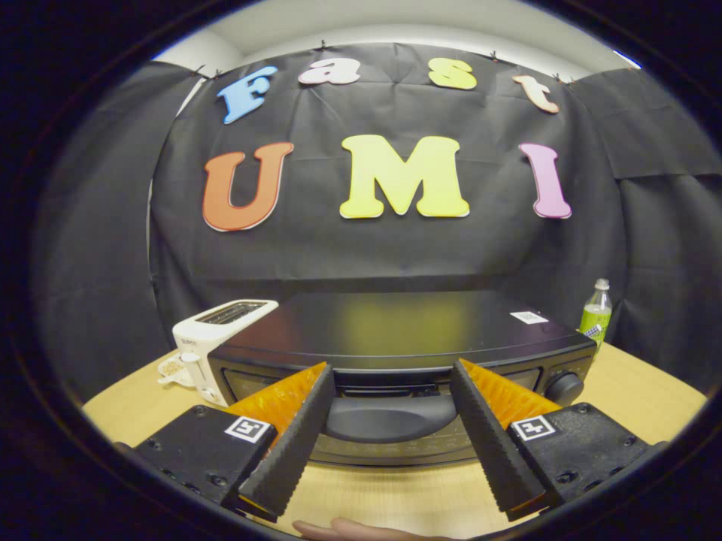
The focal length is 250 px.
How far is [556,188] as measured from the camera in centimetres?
56.5

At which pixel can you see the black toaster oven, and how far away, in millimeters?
(398,330), 207 millimeters

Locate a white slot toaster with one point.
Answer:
[215, 335]

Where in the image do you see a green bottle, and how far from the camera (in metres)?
(596, 313), 0.272 metres

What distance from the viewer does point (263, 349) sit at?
0.172 m

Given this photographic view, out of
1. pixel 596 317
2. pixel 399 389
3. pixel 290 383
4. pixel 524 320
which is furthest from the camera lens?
pixel 596 317

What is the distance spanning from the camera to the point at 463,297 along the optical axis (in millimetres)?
312

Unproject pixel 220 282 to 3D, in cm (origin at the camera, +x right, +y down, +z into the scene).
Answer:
(-41.4, 3.6, 63.9)

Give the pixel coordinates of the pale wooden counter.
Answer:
[659, 397]

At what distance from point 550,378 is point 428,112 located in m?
0.886

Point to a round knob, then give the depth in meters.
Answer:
(563,387), 0.121 meters

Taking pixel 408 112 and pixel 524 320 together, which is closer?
pixel 524 320

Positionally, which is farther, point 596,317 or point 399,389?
point 596,317

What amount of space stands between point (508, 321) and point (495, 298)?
100 mm

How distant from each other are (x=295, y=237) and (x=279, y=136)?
1.357 ft

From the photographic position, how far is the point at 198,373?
271 mm

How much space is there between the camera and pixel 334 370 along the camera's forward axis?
0.469ft

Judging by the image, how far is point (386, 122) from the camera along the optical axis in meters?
0.653

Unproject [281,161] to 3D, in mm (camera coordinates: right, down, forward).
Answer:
(-249, -376, 650)

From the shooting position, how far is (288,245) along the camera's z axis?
632 millimetres

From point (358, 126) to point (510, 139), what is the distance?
512 millimetres

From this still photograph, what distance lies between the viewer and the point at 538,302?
0.591 m
